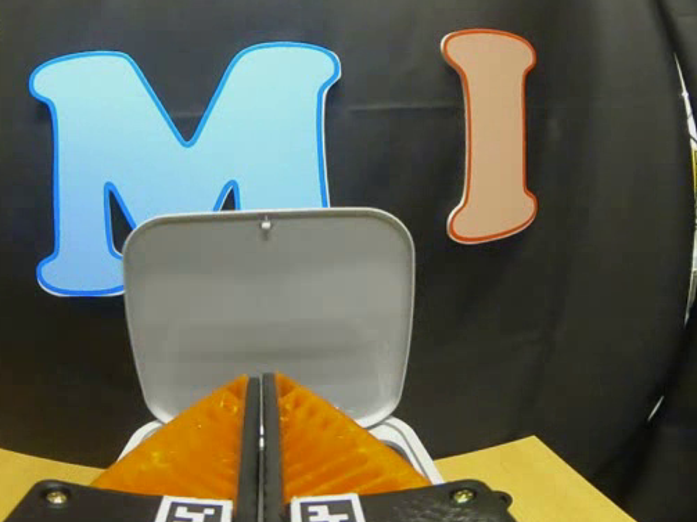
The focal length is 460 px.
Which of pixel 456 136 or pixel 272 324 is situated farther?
pixel 456 136

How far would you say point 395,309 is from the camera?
0.288 m

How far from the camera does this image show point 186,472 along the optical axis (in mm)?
87

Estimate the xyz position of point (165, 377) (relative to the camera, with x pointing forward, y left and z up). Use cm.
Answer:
(28.1, 12.1, -9.6)

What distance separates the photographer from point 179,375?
0.927 ft

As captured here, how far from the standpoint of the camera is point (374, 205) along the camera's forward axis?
1.626ft

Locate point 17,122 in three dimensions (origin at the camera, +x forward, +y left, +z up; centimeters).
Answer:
(37.4, 37.0, 16.6)

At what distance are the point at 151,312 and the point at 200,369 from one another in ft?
0.188

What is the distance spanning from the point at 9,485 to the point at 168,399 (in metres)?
0.449

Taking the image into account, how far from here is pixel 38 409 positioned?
18.61 inches

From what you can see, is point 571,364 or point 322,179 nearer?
point 322,179

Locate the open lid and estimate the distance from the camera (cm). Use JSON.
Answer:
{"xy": [268, 308], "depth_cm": 27.3}

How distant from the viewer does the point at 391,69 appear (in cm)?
46.6

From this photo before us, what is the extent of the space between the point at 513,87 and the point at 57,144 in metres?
0.559

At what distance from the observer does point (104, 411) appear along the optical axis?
1.607ft

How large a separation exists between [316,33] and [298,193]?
20.9cm

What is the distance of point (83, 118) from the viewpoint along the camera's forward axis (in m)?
0.383

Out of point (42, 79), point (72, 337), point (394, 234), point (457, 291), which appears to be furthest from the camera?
point (457, 291)
